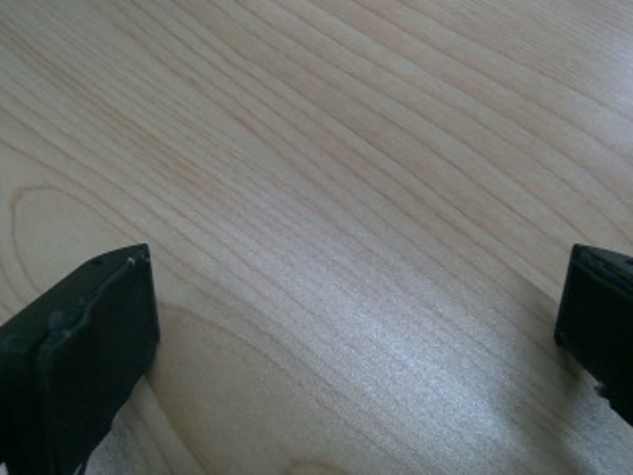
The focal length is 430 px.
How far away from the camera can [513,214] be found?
0.11 meters

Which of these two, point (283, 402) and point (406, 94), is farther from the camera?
point (406, 94)

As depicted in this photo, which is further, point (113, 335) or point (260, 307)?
point (260, 307)

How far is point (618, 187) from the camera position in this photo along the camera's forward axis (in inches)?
4.56

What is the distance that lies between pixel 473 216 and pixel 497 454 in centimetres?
5.6

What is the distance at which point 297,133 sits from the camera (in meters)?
0.12

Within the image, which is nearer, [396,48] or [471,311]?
[471,311]

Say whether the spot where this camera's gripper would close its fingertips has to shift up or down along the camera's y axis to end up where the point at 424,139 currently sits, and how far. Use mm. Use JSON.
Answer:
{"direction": "up", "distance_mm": 35}

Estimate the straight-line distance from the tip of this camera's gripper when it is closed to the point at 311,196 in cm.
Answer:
2.0

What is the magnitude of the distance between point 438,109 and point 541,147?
3.1cm

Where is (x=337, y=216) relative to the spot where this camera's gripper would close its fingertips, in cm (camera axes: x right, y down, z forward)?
(-0.4, -1.2, 0.0)

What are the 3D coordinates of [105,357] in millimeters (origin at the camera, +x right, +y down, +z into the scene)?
(-34, 19, 70)

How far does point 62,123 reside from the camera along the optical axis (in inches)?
5.05

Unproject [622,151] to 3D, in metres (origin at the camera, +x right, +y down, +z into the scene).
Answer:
(0.087, -0.025, 0.121)

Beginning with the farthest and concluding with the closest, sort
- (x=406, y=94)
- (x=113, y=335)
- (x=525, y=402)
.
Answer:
1. (x=406, y=94)
2. (x=525, y=402)
3. (x=113, y=335)

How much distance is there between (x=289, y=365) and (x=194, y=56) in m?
0.10

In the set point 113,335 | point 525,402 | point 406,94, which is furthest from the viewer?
point 406,94

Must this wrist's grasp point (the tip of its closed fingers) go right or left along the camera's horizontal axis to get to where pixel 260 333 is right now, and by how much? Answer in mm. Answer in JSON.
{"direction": "left", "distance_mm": 22}

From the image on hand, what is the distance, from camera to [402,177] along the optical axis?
11.8cm

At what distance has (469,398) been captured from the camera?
92mm

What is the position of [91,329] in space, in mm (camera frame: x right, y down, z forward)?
(-34, 14, 66)

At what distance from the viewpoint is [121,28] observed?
147mm

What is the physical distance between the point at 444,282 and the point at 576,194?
0.152 feet

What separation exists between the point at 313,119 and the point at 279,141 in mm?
13

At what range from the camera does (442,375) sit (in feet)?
0.31

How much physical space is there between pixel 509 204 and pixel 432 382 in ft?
0.17

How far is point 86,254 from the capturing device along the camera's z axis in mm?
109
